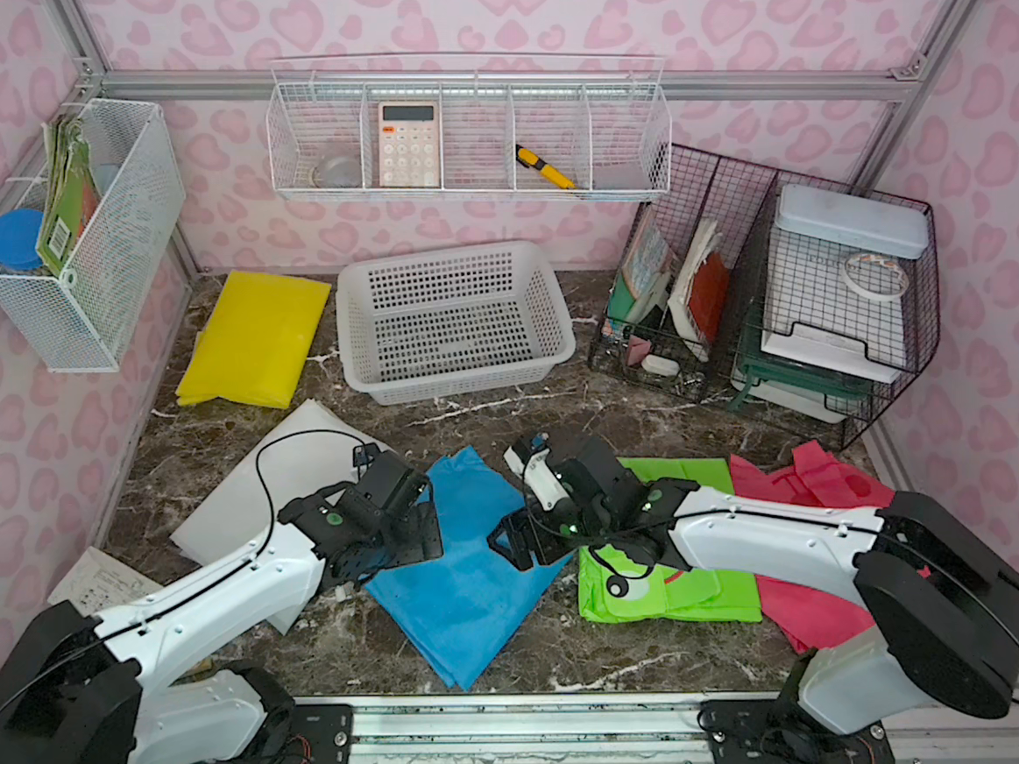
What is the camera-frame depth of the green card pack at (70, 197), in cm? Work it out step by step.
Physical span: about 17.8 cm
Edges: (65, 277), (76, 117)
Span in pixels = sqrt((76 - 65)^2 + (277 - 117)^2) = 160 px
Focal length: about 660 px
Distance from the camera = focal length * physical span / span in pixels = 660 * 17.8 / 160 = 73.4 cm
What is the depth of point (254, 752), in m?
0.650
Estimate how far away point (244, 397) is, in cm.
103.4
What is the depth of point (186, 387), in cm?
104.5
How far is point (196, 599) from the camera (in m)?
0.490
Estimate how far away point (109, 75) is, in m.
0.954
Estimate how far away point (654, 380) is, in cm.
105.9
